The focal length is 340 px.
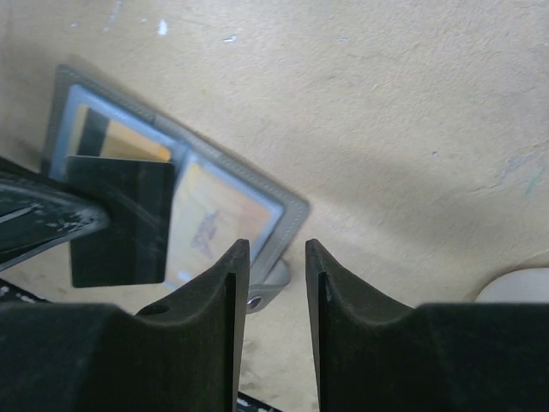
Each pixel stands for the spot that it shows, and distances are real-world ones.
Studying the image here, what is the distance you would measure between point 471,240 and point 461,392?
173 millimetres

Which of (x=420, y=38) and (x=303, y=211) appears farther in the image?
(x=303, y=211)

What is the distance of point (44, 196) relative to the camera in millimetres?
161

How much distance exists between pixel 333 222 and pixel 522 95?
10.7cm

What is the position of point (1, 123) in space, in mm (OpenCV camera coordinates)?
(-182, -57, 217)

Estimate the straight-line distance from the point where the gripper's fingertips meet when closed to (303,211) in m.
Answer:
0.050

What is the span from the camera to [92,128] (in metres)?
0.186

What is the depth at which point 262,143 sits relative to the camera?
185 mm

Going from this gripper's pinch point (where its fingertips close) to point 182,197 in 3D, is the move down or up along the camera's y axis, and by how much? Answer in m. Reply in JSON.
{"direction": "up", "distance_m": 0.023}

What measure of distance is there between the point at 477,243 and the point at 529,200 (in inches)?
1.27

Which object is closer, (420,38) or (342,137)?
(420,38)

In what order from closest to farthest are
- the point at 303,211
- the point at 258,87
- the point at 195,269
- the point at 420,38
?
the point at 420,38
the point at 258,87
the point at 303,211
the point at 195,269

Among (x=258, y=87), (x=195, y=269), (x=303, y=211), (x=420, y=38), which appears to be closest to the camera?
(x=420, y=38)

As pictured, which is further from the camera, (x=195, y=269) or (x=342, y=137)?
(x=195, y=269)

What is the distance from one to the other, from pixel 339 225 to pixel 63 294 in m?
0.230

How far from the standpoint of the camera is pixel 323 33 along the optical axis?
0.157m

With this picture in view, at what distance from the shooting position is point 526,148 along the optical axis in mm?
157

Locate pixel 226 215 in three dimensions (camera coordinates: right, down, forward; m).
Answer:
(-0.031, 0.003, 0.194)

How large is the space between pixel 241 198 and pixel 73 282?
0.371 ft

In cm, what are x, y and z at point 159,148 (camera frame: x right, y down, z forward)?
(-6.8, -3.4, 18.8)

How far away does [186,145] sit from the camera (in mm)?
188

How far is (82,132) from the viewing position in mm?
187

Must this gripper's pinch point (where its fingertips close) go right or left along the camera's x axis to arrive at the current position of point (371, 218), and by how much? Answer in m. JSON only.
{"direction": "right", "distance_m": 0.052}

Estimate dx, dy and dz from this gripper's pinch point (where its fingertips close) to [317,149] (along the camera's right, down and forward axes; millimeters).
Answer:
(21, -48, 30)

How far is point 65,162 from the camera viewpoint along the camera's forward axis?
18.0 cm

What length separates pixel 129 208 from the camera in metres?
0.192

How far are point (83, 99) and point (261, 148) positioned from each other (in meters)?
0.101
